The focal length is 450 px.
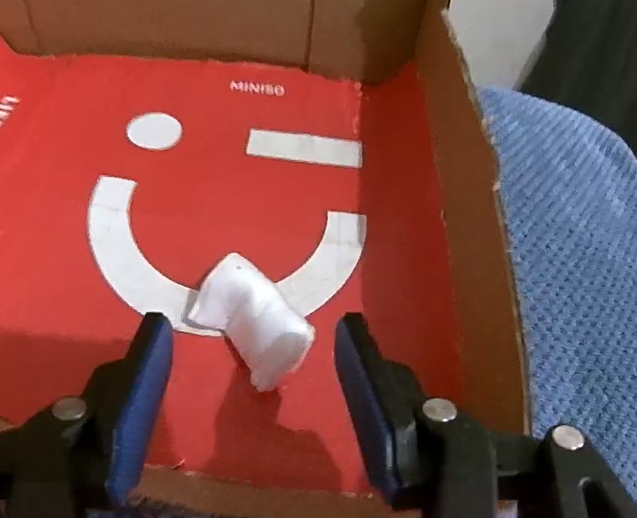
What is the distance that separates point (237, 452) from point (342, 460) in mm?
38

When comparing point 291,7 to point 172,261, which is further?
point 291,7

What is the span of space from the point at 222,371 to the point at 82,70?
23.6 centimetres

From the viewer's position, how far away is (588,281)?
22.4 cm

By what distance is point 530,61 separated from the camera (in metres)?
1.136

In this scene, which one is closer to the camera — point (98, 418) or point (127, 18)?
point (98, 418)

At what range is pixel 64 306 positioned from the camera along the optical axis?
0.171 m

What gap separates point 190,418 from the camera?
15.7cm

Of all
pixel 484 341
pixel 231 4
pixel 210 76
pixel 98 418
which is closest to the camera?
pixel 98 418

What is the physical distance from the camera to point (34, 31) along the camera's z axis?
25.5 centimetres

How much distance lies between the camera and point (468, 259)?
16.0 centimetres

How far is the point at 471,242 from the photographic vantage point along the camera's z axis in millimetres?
158

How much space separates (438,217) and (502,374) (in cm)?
9.2

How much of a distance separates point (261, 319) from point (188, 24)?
0.688 ft

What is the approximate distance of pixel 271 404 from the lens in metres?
0.165

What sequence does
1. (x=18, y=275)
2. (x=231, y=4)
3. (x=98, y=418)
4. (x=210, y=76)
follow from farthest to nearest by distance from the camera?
(x=210, y=76)
(x=231, y=4)
(x=18, y=275)
(x=98, y=418)

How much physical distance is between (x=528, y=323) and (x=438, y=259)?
0.066 metres

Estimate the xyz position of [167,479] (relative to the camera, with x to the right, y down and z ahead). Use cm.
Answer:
(-4.6, 7.3, 12.8)

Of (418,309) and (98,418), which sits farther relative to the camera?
(418,309)

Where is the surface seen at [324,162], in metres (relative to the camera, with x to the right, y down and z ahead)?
(0.004, -0.052, 0.243)

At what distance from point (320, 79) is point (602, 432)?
0.879 feet

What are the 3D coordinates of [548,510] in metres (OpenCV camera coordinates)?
(0.041, 0.044, 0.062)

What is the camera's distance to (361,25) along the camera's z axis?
252 mm
